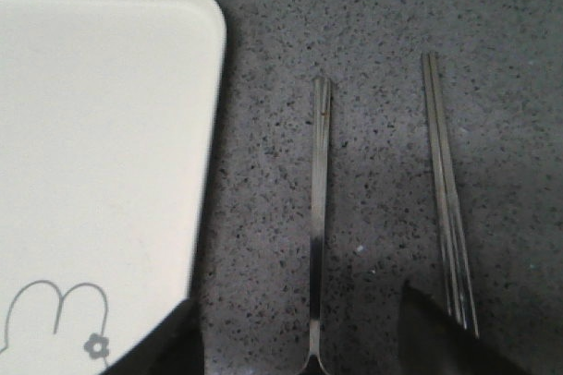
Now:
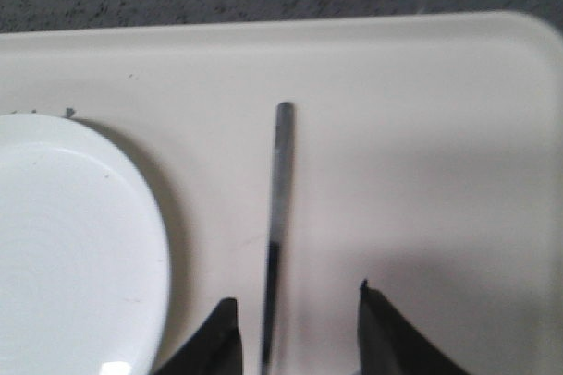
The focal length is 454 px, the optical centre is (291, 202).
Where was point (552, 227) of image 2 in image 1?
[195, 159]
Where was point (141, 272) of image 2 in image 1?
out of view
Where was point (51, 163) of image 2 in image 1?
out of view
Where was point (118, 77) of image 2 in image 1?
out of view
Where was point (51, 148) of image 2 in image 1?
out of view
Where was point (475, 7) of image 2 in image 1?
out of view
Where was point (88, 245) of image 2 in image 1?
out of view
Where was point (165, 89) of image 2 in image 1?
out of view
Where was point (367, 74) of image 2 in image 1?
[69, 22]
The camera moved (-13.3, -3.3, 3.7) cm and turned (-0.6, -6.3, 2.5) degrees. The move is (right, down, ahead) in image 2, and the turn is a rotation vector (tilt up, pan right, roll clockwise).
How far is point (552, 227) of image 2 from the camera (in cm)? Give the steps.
Same point in image 1: (195, 159)
Lens distortion: small
Without the rotation = (195, 159) rotated by (0.6, 6.3, -2.5) degrees = (244, 158)
Shift in x = 244 - 552 = -308 px
Pixels from centre = 244 - 291 = -47 px
Depth = (focal length × move right - pixels from centre × move ahead) / shift = (454 × (-13.3) - (-47) × 3.7) / (-308) = (-6038.2 - (-173.9)) / (-308) = -5864.3 / (-308) = 19.0 cm
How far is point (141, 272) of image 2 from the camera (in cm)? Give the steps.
Same point in image 1: out of view, so can't triangulate
Estimated depth ≈ 21.8 cm
